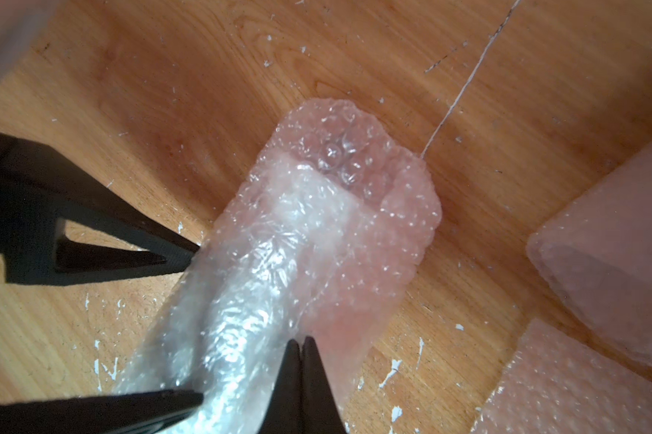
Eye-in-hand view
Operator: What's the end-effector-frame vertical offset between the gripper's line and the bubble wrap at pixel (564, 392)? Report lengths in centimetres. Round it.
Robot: 7 cm down
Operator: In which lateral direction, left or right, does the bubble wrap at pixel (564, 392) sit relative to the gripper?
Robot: Right
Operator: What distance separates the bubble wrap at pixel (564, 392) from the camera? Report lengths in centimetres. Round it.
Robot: 14 cm
